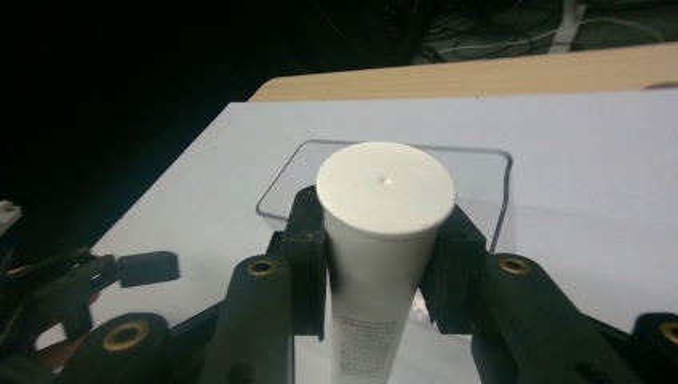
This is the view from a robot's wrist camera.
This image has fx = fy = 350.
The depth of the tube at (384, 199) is 74mm.
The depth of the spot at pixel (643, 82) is 298mm.
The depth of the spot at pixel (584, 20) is 1302mm.
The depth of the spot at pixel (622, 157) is 243mm.
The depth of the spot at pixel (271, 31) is 1281mm.
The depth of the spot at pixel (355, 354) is 113mm.
